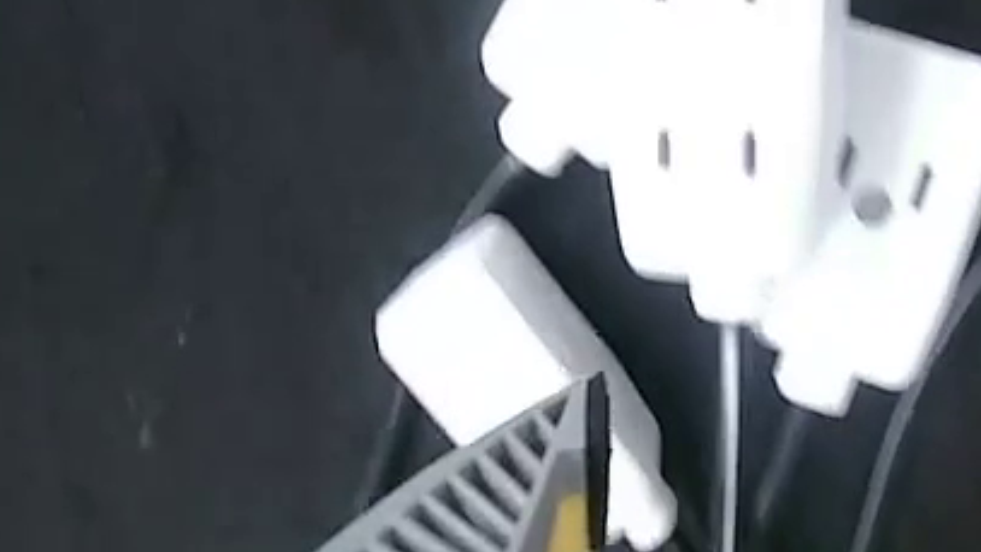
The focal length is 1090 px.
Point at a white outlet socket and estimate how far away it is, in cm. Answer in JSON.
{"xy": [931, 109], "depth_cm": 16.1}
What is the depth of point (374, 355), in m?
0.202
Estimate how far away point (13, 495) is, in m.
0.219
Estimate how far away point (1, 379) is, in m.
0.216
